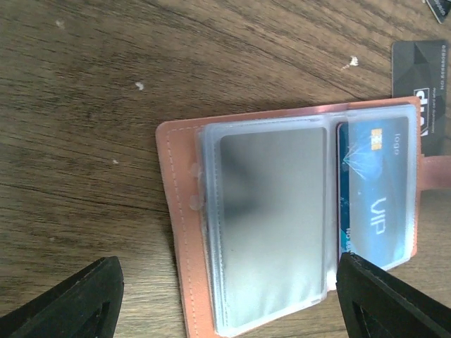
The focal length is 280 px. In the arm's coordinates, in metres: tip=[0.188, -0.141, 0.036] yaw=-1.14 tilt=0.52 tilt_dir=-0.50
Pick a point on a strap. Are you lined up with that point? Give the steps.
Strap: at (435, 167)
Spot straight below the gripper: (209, 250)
Error right in the picture ≈ 0.171 m
Error up in the picture ≈ 0.024 m
Picture right, in the arm's axes = (cos(yaw), sin(yaw)) = (cos(-1.14), sin(-1.14)) = (0.418, -0.909)
Picture up, in the arm's axes = (-sin(yaw), cos(yaw)) = (0.909, 0.418)
Move = error right * picture right + error up * picture up = 0.171 * (0.418, -0.909) + 0.024 * (0.909, 0.418) = (0.093, -0.145) m
Target = tip + move = (0.188, -0.141) + (0.093, -0.145) = (0.281, -0.286) m
Distance to move = sqrt(0.093^2 + (-0.145)^2) = 0.172 m
Lined up (within 0.02 m)? 0.172 >= 0.02, so no
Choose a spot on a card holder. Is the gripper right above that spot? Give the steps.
Card holder: at (177, 136)
Spot straight below the gripper: (209, 250)
Error right in the picture ≈ -0.011 m
Error up in the picture ≈ 0.047 m
Picture right, in the arm's axes = (cos(yaw), sin(yaw)) = (cos(-1.14), sin(-1.14)) = (0.418, -0.909)
Picture up, in the arm's axes = (-sin(yaw), cos(yaw)) = (0.909, 0.418)
Move = error right * picture right + error up * picture up = -0.011 * (0.418, -0.909) + 0.047 * (0.909, 0.418) = (0.038, 0.030) m
Target = tip + move = (0.188, -0.141) + (0.038, 0.030) = (0.226, -0.111) m
Distance to move = sqrt(0.038^2 + 0.030^2) = 0.048 m
Lined up (within 0.02 m)? 0.048 >= 0.02, so no
